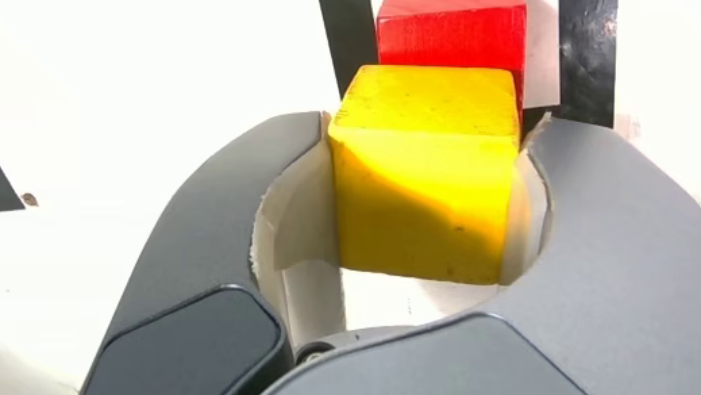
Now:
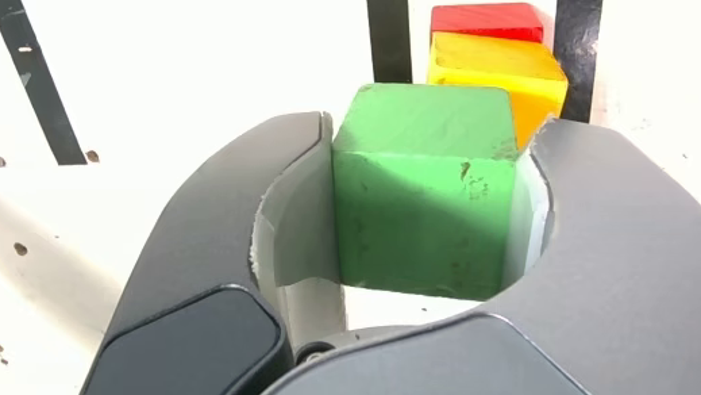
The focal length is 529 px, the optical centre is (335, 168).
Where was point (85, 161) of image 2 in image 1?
[22, 206]
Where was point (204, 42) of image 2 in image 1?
[131, 56]
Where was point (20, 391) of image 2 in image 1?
out of view
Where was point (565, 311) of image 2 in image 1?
on the gripper
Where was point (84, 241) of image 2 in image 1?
[37, 294]
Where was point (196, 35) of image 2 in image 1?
[120, 49]
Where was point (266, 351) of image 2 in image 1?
on the gripper
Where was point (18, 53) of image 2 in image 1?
out of view
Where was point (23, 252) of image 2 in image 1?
out of view
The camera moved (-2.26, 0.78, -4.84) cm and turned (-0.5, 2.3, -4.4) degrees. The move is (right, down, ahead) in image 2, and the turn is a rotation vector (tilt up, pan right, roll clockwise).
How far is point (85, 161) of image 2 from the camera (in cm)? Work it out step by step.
In image 1: (22, 206)
Lens distortion: small
With the camera's turn undone = (22, 206) rotated by (0.5, -2.3, 4.4) degrees = (-9, 177)
Disparity in x = -9 - 85 = -94 px
Pixels from centre = -9 - 335 = -344 px
Depth = (focal length * move right - pixels from centre * move ahead) / disparity = (529 * (-2.26) - (-344) * (-4.84)) / (-94) = (-1195.54 - 1664.96) / (-94) = -2860.5 / (-94) = 30.4 cm
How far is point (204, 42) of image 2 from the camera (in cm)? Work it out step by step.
In image 1: (131, 56)
Lens distortion: small
With the camera's turn undone = (131, 56) rotated by (0.5, -2.3, 4.4) degrees = (115, 33)
Disparity in x = 115 - 204 = -89 px
Pixels from centre = 115 - 335 = -220 px
Depth = (focal length * move right - pixels from centre * move ahead) / disparity = (529 * (-2.26) - (-220) * (-4.84)) / (-89) = (-1195.54 - 1064.8) / (-89) = -2260.34 / (-89) = 25.4 cm
